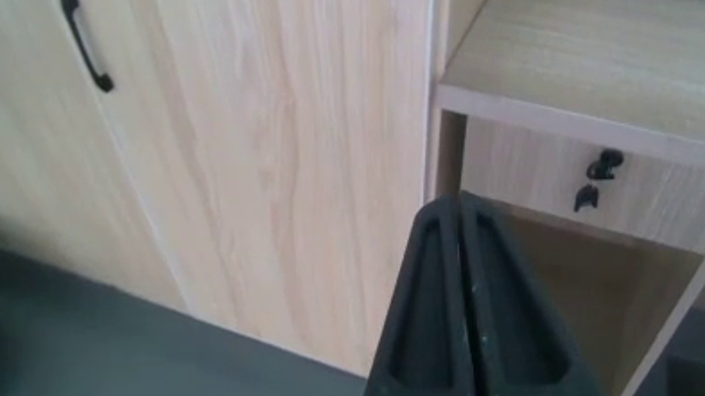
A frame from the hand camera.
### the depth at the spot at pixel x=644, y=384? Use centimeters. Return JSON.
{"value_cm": 103.6}

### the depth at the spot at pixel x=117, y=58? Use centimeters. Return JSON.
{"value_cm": 70.2}

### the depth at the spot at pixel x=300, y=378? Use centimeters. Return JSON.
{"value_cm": 106.4}

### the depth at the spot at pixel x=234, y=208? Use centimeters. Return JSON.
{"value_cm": 81.6}

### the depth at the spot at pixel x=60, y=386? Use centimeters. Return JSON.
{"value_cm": 106.9}

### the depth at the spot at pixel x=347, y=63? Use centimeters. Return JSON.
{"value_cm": 59.0}

